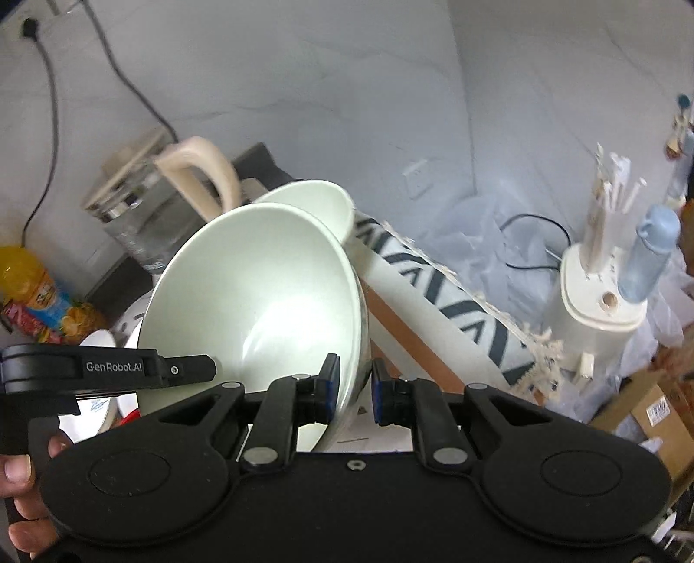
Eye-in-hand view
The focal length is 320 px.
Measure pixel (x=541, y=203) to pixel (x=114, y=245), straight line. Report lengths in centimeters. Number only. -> 105.4
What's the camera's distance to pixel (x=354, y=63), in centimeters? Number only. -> 54.0
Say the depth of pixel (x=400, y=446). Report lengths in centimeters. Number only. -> 23.6
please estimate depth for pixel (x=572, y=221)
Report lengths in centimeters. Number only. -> 74.2
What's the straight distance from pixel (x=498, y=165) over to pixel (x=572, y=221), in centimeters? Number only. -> 27.7
